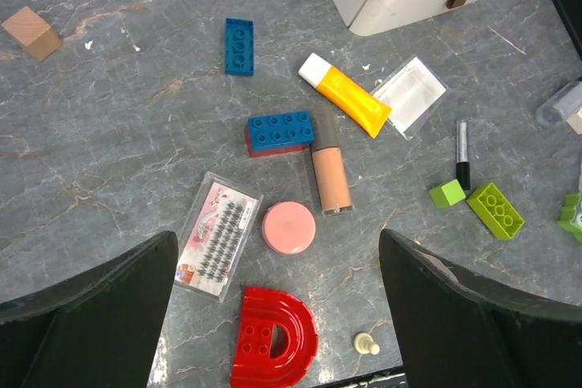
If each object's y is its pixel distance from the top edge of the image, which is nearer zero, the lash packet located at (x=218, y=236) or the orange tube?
The orange tube
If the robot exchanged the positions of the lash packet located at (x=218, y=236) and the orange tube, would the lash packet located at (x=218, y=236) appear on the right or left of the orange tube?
Right
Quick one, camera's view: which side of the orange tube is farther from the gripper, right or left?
Right
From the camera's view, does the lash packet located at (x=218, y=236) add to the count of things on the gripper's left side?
Yes
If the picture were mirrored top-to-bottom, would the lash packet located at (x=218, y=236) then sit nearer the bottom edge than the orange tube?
No
